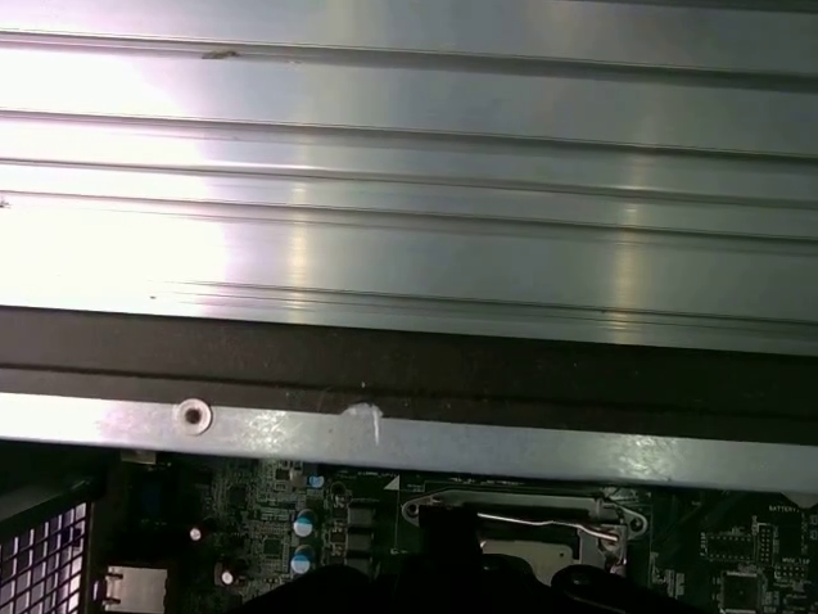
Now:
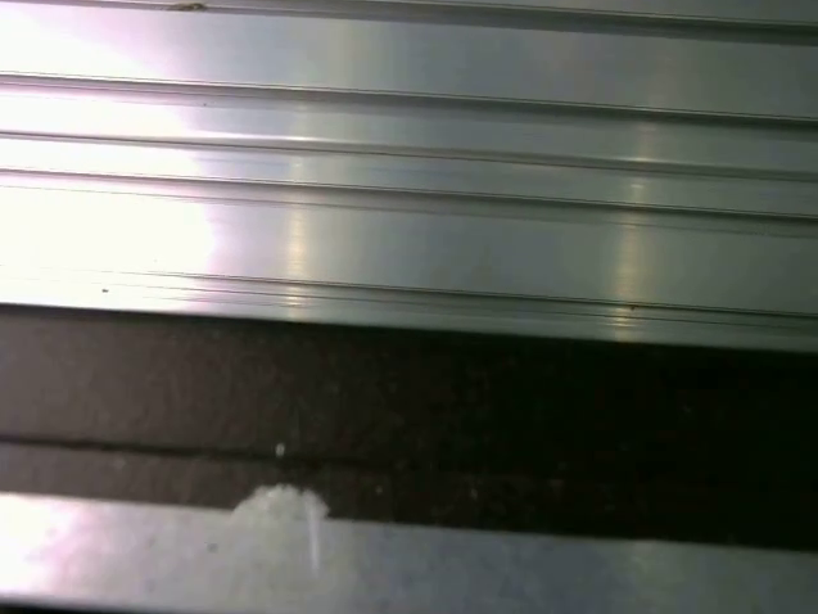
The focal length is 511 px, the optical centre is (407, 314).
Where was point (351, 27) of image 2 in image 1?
[356, 68]
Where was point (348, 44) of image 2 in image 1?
[354, 83]
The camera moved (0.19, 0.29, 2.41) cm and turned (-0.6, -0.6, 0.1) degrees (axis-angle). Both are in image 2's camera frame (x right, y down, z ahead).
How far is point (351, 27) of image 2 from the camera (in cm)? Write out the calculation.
Same point in image 1: (356, 68)
Lens distortion: small
Without the rotation = (356, 68) rotated by (0.6, 0.6, -0.1) degrees = (361, 62)
Disparity in y = 62 - 27 = 35 px
Pixels from centre = 62 - 314 = -252 px
Depth = (focal length * move down - pixels from centre * move ahead) / disparity = (511 * 0.29 - (-252) * 2.41) / 35 = (148.19 - (-607.32)) / 35 = 755.51 / 35 = 21.6 cm
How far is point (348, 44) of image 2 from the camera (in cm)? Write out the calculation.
Same point in image 1: (354, 83)
Lens distortion: small
Without the rotation = (354, 83) rotated by (0.6, 0.6, -0.1) degrees = (359, 77)
Disparity in y = 77 - 44 = 33 px
Pixels from centre = 77 - 314 = -237 px
Depth = (focal length * move down - pixels from centre * move ahead) / disparity = (511 * 0.29 - (-237) * 2.41) / 33 = (148.19 - (-571.17)) / 33 = 719.36 / 33 = 21.8 cm
